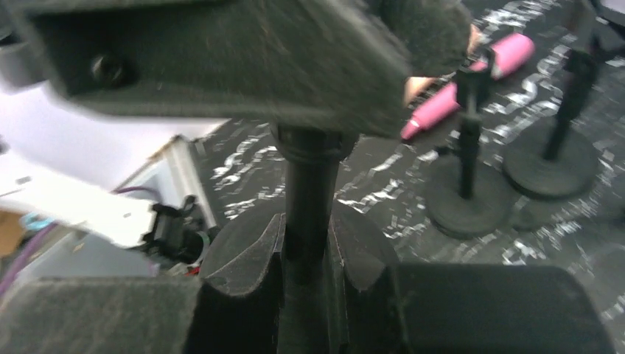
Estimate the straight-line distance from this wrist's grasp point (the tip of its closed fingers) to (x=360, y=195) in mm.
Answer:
377

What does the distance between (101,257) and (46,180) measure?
1.315 ft

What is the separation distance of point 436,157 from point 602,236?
218 millimetres

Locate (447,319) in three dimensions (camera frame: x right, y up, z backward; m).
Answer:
(0.014, -0.014, -0.032)

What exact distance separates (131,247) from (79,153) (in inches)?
14.83

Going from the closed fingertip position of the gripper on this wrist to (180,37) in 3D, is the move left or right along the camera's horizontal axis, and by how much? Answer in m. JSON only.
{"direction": "left", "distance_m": 0.026}

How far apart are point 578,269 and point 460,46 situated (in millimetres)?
423

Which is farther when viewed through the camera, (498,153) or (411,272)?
(498,153)

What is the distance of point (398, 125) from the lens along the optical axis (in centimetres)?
6.4

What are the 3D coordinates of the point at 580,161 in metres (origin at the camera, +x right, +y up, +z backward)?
(0.337, 0.024, -0.398)

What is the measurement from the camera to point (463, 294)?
0.033m

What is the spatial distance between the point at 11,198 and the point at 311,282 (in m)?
0.390

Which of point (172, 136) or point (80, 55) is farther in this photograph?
point (172, 136)

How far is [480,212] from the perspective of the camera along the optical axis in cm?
41.9

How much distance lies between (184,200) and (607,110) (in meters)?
0.713

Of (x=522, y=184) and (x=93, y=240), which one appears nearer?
(x=522, y=184)

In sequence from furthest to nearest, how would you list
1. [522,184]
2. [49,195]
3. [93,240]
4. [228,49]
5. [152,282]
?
[93,240]
[522,184]
[49,195]
[228,49]
[152,282]

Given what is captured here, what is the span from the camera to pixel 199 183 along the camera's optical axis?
68.4 cm

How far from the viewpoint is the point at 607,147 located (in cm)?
40.8

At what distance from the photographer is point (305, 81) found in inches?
2.53

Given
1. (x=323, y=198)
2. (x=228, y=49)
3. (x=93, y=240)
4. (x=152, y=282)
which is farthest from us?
(x=93, y=240)

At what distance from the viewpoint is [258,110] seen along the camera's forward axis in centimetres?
7.0

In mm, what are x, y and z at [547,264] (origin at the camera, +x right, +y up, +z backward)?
(281, -100, -378)

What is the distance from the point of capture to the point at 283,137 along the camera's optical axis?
0.086 meters

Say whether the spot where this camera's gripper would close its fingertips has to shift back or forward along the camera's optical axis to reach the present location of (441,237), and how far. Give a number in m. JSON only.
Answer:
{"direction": "forward", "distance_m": 0.291}

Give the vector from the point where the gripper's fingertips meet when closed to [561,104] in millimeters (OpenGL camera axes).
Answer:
(256, 97, -173)

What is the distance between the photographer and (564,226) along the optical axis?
0.389m
